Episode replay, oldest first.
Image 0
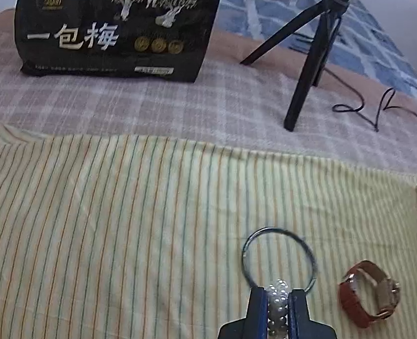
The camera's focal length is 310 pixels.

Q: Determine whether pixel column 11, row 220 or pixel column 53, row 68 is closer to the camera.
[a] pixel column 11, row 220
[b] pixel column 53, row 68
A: [a] pixel column 11, row 220
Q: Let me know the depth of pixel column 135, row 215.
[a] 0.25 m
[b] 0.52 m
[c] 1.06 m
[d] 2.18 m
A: [a] 0.25 m
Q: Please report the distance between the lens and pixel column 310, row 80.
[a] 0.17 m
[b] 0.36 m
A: [b] 0.36 m
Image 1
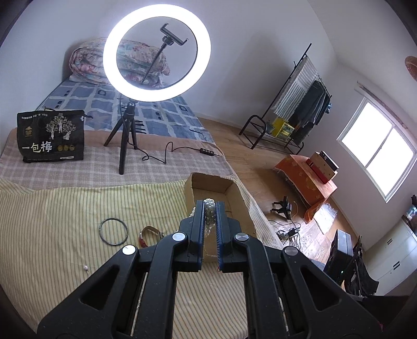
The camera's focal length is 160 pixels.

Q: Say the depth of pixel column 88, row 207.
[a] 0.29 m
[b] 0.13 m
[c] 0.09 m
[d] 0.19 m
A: [a] 0.29 m
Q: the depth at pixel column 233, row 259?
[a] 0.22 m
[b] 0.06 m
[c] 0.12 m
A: [b] 0.06 m
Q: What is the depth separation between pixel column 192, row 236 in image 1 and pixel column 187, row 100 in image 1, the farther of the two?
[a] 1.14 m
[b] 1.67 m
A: [b] 1.67 m
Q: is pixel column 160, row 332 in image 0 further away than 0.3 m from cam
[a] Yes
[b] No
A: [b] No
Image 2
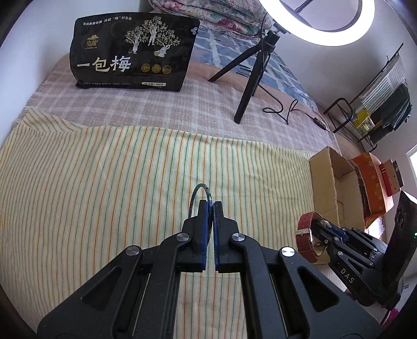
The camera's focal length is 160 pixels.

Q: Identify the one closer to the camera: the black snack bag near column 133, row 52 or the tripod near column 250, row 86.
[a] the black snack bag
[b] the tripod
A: [a] the black snack bag
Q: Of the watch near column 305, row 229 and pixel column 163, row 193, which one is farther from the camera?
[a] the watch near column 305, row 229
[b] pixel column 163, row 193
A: [b] pixel column 163, row 193
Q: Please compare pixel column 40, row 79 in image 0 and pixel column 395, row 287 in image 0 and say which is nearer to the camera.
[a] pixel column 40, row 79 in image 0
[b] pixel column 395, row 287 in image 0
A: [b] pixel column 395, row 287 in image 0
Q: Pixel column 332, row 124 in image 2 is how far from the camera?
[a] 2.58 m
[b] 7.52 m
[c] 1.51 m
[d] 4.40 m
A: [c] 1.51 m
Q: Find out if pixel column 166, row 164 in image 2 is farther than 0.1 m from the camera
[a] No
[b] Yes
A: [b] Yes
